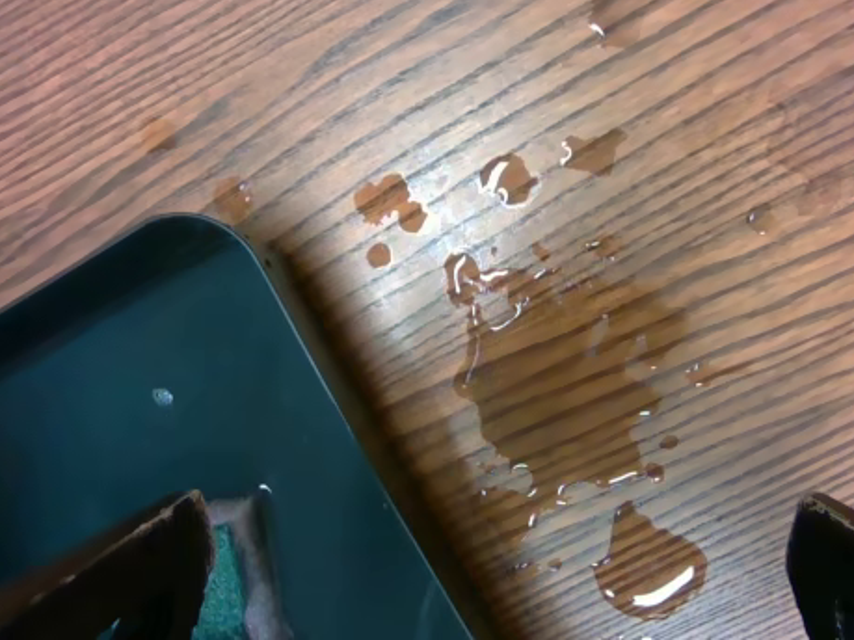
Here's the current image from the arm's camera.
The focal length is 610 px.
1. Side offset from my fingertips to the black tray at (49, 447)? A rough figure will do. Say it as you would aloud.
sixteen centimetres to the left
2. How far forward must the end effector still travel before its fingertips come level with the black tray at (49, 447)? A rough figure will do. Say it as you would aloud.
ten centimetres
